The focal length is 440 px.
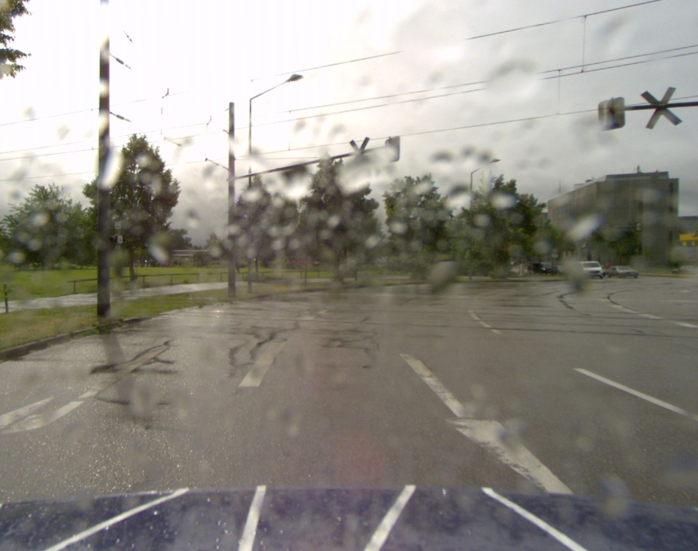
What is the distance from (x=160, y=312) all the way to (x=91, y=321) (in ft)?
11.1

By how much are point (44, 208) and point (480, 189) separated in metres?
45.8

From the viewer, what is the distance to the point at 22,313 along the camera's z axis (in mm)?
12213

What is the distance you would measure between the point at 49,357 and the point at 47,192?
158 ft

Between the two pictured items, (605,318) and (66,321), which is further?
(605,318)

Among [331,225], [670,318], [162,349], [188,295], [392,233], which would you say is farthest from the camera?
[392,233]

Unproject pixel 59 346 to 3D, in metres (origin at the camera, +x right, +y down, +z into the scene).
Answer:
(-5.71, 1.42, 7.81)

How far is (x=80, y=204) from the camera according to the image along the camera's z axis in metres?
46.4

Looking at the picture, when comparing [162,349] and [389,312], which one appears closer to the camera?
[162,349]

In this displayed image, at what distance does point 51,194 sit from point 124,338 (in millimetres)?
48949

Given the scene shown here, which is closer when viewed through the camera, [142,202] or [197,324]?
[197,324]

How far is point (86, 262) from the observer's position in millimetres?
47268

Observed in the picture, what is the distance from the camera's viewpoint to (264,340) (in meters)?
9.18

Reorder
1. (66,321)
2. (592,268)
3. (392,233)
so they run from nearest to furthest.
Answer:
(66,321) < (392,233) < (592,268)

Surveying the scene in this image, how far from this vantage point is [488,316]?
1410cm

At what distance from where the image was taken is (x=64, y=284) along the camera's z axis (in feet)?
78.0

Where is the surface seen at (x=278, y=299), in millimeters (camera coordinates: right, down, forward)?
(-3507, 1137, 20970)

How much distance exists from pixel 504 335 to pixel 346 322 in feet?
12.6

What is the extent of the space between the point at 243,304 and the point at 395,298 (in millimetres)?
7030

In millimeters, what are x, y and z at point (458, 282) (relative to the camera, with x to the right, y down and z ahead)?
(8565, 515, 38746)

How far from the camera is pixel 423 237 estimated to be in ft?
123

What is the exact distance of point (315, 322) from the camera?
12.3 meters

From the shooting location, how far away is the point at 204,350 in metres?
8.06
